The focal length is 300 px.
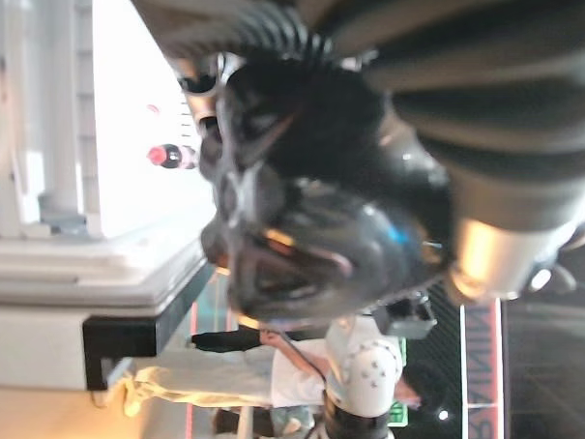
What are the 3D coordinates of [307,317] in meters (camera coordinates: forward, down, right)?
(0.084, 0.028, 0.004)

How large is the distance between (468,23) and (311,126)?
0.039 meters

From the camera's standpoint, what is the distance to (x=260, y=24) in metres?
0.070

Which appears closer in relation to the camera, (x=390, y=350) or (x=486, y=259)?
(x=486, y=259)

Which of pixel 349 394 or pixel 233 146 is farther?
pixel 349 394

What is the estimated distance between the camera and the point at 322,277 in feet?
0.258

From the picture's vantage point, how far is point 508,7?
4.3 cm

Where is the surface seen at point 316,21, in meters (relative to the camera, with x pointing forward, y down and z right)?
(0.061, -0.038, 0.005)

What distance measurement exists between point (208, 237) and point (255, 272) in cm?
3.7

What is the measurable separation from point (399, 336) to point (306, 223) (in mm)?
174

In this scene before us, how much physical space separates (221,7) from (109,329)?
0.156 m

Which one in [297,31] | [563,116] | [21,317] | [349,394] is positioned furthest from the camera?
[349,394]

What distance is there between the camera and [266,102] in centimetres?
8.2

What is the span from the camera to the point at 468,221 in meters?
0.070

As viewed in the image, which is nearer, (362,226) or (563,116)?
(563,116)

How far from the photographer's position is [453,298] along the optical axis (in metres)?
0.095

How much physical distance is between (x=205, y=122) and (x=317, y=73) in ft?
0.221

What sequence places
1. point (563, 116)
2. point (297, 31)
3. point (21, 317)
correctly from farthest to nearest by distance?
point (21, 317)
point (297, 31)
point (563, 116)

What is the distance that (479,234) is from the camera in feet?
0.233

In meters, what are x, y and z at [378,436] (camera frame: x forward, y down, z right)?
(0.248, 0.186, 0.074)

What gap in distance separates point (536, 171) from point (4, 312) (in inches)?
8.76

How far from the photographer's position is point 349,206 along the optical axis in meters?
0.078

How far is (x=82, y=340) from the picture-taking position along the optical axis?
0.503ft
